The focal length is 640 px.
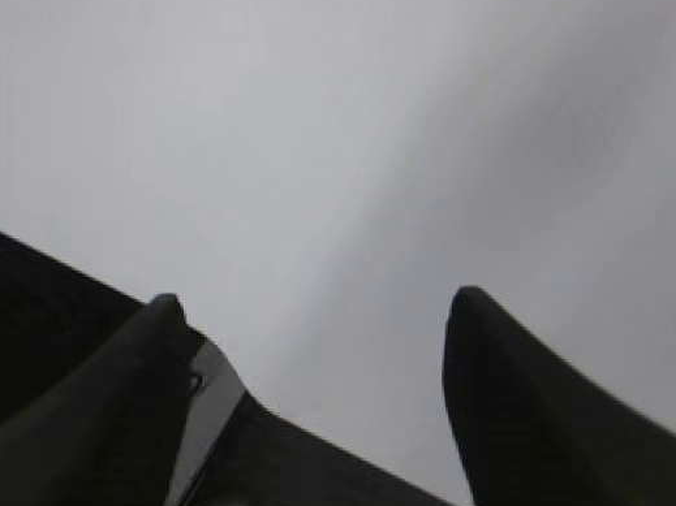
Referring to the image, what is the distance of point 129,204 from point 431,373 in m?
0.177

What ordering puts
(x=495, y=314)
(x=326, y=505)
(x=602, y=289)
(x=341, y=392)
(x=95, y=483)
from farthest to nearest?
(x=326, y=505) → (x=341, y=392) → (x=602, y=289) → (x=495, y=314) → (x=95, y=483)

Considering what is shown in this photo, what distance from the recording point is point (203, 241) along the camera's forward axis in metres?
0.320

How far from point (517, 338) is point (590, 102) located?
0.223m

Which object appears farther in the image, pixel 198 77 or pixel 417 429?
pixel 417 429

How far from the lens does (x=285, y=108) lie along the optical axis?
0.295 metres

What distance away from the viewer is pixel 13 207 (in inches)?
12.60

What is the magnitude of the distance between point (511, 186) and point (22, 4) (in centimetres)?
24.1

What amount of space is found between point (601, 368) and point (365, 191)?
0.150m

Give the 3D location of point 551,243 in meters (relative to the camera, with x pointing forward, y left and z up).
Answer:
(0.311, -0.103, 0.005)

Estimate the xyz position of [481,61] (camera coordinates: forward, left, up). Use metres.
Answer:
(0.284, -0.064, 0.086)

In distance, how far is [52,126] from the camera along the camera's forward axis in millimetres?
304

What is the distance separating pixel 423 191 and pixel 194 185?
0.112 metres

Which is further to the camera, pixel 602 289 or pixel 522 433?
pixel 602 289

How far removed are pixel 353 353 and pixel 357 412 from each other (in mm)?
36

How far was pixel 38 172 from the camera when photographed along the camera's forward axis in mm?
313

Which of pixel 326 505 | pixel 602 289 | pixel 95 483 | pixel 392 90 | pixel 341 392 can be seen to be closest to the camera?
pixel 95 483

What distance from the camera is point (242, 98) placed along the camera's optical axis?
29.4 cm

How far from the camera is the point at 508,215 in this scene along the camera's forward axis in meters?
0.308

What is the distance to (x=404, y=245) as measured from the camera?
316 mm

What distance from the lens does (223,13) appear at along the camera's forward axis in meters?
0.281

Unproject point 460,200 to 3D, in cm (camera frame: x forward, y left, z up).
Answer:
(30.6, -5.9, 2.5)

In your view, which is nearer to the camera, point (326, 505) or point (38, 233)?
point (38, 233)
